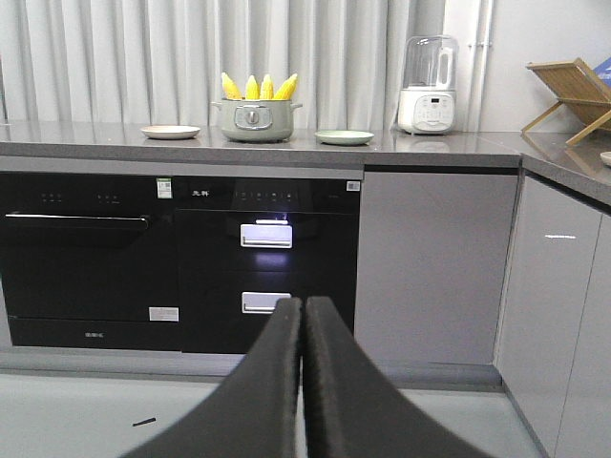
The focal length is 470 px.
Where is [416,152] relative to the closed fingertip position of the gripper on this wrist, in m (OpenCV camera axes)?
(0.327, -0.212, 1.278)

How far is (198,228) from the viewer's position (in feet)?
4.94

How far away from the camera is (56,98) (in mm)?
2062

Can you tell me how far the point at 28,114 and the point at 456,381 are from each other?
205.1cm

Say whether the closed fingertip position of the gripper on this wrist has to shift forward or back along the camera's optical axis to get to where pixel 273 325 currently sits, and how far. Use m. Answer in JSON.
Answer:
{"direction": "back", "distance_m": 0.020}

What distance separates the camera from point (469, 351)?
160.2 cm

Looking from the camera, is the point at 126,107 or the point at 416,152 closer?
the point at 416,152

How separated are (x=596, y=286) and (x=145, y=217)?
1226mm

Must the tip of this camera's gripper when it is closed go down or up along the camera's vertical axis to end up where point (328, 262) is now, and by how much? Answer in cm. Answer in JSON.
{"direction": "down", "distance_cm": 12.9}

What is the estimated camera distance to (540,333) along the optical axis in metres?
1.27

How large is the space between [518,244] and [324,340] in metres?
1.47

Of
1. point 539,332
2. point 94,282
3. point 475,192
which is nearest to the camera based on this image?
point 539,332

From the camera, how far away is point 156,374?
1671 millimetres

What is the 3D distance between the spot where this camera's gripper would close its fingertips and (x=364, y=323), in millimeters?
1513

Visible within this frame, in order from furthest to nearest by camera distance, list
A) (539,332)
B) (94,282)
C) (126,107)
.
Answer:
(126,107) → (94,282) → (539,332)

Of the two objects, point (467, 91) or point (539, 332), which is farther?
point (467, 91)

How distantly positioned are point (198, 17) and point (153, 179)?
83.2 centimetres

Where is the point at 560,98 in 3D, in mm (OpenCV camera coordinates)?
(982, -445, 1842)

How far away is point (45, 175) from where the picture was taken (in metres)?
1.47

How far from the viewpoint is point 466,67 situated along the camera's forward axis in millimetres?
1918

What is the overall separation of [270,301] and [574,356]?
874 millimetres

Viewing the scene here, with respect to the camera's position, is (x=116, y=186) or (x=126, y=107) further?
(x=126, y=107)

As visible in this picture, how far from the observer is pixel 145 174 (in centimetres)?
145.7

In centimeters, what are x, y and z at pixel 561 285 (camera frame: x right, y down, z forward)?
(62.0, 17.5, 115.8)

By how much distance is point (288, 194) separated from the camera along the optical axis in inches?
57.58

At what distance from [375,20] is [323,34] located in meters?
0.21

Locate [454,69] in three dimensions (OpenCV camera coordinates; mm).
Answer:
(552, -538, 1767)
